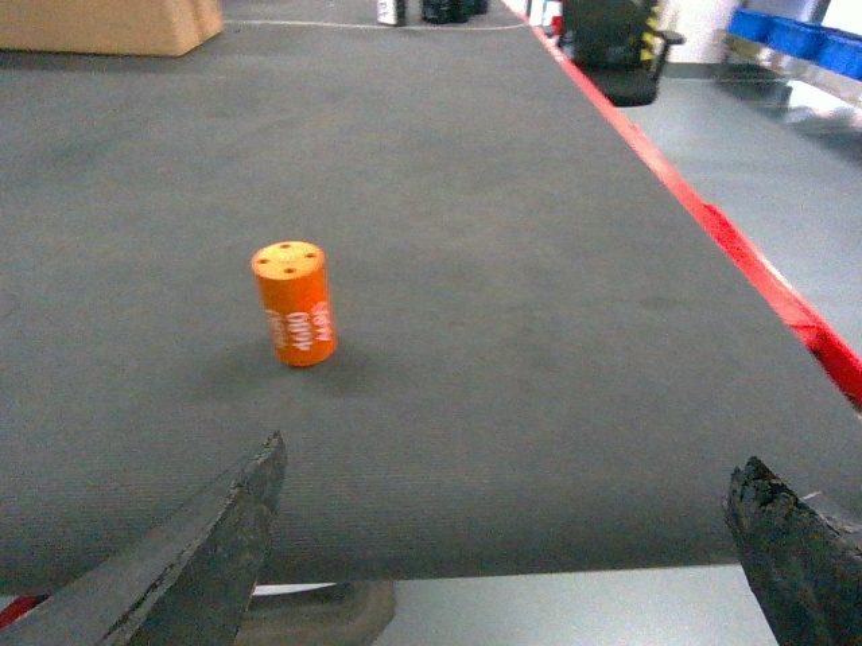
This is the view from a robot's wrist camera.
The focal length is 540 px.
**Hey, how wide's the orange cap in meters?**
0.042 m

**Need the orange cap's length. Use meters.**
0.088 m

